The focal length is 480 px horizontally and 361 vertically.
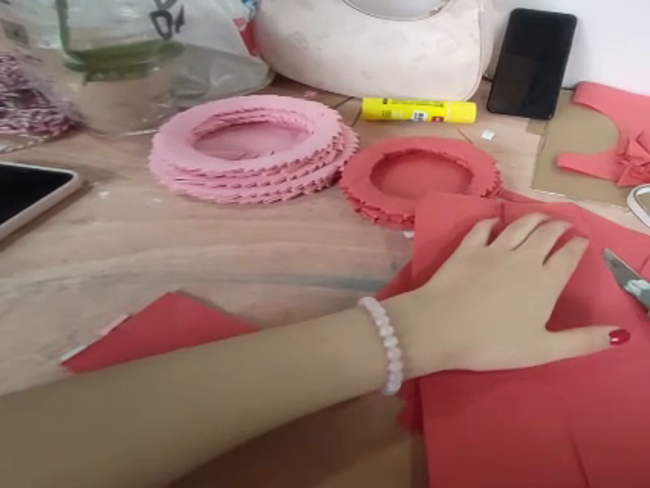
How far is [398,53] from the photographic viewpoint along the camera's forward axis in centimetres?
44.6

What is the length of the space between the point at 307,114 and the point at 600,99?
32.7cm

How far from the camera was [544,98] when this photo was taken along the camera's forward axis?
1.485 feet

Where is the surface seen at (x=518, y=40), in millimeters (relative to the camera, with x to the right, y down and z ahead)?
(186, -278, 439)

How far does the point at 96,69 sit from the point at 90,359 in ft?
0.840

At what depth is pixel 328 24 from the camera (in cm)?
45.1

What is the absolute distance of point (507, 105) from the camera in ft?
1.566

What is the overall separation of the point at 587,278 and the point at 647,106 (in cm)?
31.6

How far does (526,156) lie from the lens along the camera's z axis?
428mm

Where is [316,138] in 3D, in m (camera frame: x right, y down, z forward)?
(-0.012, -0.111, 0.412)

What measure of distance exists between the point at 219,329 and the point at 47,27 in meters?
0.302

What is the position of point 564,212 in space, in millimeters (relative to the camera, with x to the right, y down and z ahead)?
(185, -24, 368)

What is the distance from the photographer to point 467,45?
16.13 inches

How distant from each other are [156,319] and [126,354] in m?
0.024

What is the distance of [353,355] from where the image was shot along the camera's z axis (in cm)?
25.9

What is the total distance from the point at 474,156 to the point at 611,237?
5.83 inches

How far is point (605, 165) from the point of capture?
39.3 centimetres

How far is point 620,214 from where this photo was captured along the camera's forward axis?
1.180 feet
